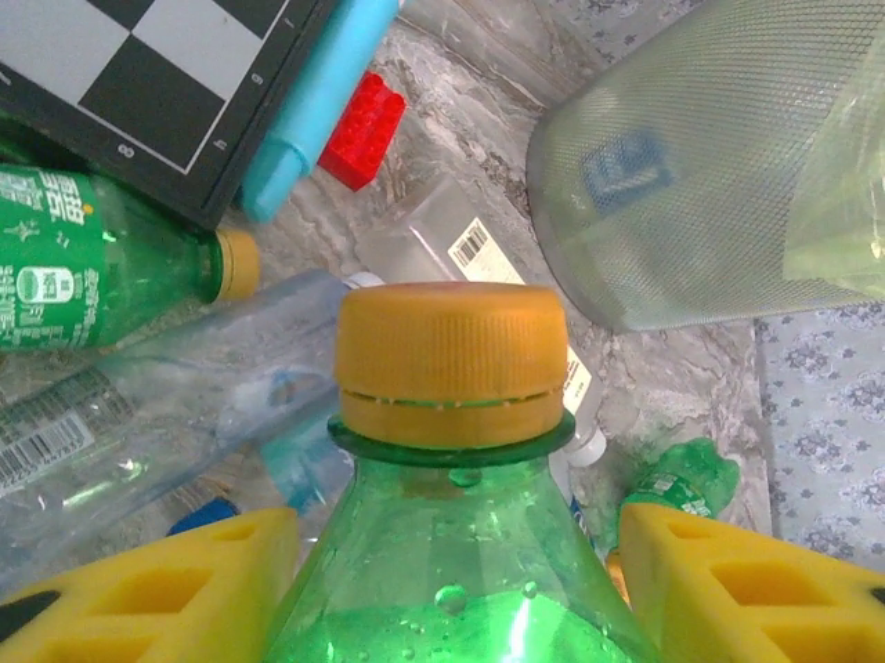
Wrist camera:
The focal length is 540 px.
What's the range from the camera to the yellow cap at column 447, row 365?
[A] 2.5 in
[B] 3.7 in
[A]
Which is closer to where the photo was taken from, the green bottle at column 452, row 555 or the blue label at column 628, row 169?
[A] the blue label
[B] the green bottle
[B]
